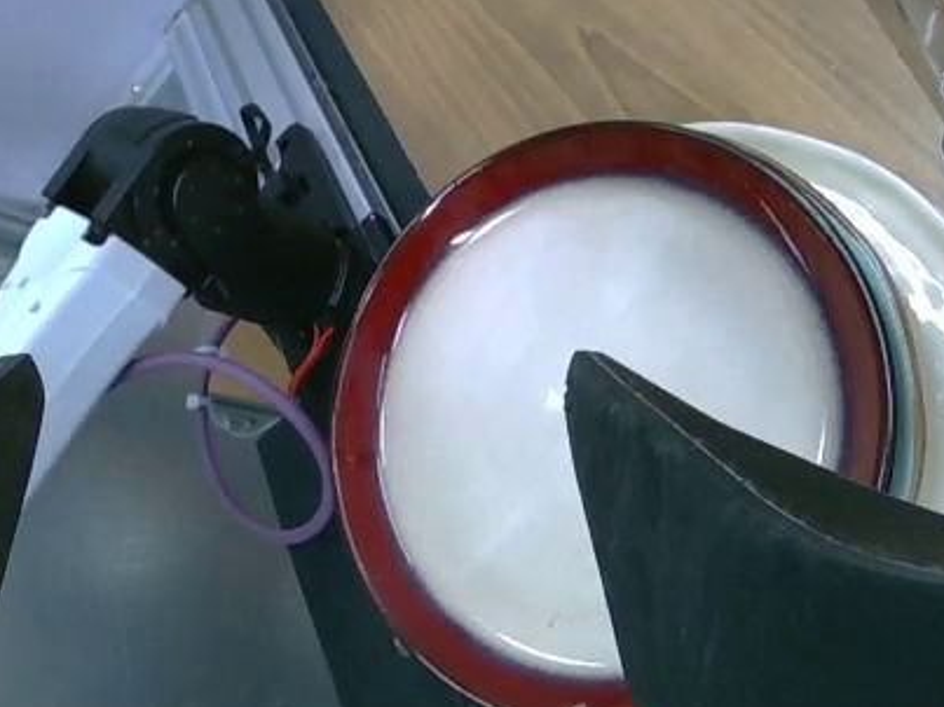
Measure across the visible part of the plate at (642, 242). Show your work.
Real size ≈ 19.5 cm
Edges: (384, 609), (801, 201)
Size in the image = √((801 - 384)² + (609 - 201)²) = 583 px
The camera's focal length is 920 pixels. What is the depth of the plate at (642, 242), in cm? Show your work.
Depth = focal length · real size / size in the image = 920 · 19.5 / 583 = 30.8 cm
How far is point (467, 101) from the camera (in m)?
0.457
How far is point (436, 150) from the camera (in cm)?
46.2
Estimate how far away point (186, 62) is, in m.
0.661
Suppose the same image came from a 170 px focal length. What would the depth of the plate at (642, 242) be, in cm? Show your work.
Depth = focal length · real size / size in the image = 170 · 19.5 / 583 = 5.7 cm
